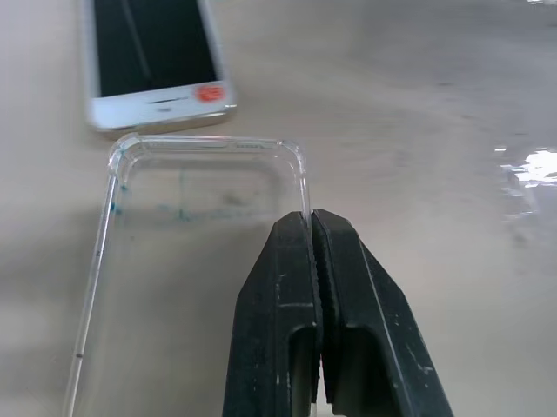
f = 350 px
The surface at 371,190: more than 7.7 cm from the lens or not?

Yes

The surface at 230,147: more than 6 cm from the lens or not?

Yes

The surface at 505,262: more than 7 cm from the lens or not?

Yes

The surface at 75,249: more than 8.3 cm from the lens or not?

Yes

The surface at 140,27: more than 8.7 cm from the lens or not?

Yes

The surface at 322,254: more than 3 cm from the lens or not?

Yes

